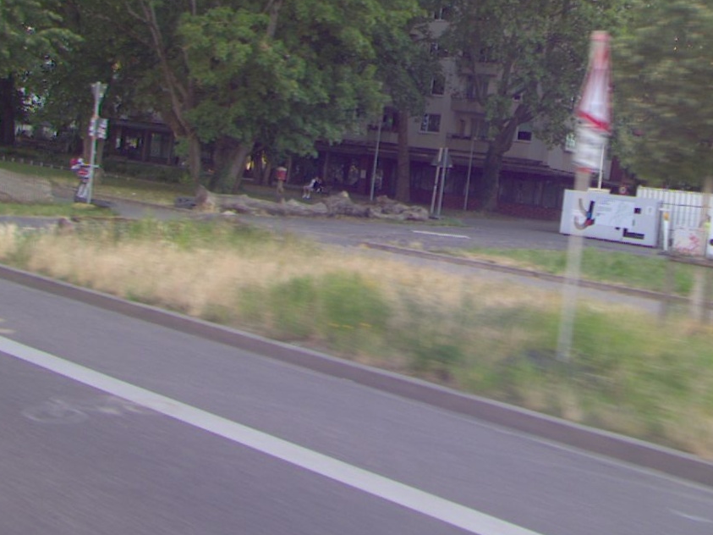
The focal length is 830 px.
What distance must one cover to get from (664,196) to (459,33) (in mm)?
12458

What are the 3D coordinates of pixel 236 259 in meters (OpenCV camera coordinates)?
(-1.66, -0.13, 12.41)

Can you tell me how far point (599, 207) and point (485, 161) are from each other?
13.9 metres

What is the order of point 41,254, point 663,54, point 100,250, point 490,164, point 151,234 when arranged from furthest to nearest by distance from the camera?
point 490,164 > point 151,234 > point 100,250 > point 41,254 > point 663,54

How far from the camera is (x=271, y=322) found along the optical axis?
834 cm

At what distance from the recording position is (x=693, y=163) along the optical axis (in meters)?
10.1

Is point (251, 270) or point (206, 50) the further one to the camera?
point (206, 50)

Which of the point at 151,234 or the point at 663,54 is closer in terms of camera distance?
the point at 663,54

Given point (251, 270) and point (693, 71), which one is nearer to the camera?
point (693, 71)

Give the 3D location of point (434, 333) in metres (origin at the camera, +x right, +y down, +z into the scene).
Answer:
(0.70, 0.56, 7.37)

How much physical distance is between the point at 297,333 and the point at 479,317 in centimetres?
199

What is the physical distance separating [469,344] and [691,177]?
454 centimetres

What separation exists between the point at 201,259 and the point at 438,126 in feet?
171

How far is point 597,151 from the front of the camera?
23.4 feet

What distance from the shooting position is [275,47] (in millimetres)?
23885

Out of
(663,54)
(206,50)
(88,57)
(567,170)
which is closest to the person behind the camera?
(663,54)

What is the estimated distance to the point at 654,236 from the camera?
35.0m

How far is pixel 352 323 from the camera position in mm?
8116

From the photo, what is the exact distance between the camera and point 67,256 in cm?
1103

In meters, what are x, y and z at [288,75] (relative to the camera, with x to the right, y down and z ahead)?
(-1.84, -5.20, 23.85)

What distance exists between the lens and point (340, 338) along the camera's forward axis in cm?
799

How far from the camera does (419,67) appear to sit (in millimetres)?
38493

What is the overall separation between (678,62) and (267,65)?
15.2 metres
